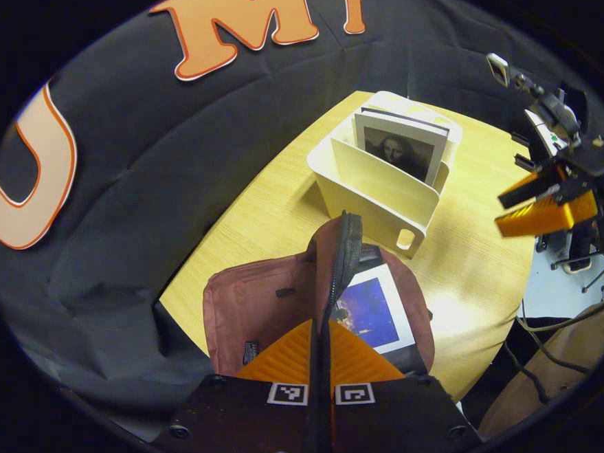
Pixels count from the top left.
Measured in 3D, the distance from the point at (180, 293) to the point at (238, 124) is 0.504 metres.
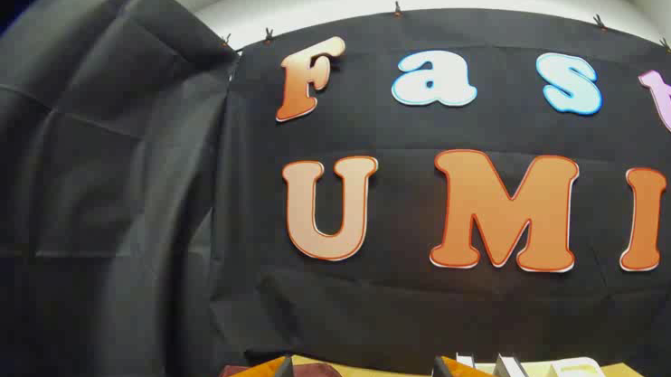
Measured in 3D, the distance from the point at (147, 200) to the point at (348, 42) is 0.732 metres.
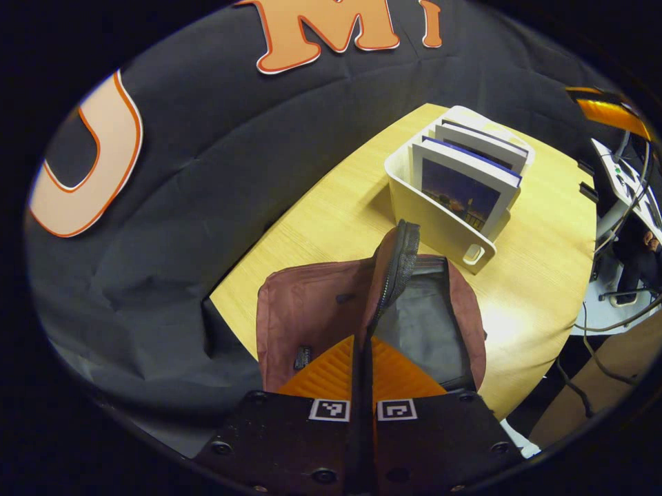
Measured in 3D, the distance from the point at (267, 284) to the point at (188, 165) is 0.283 metres.
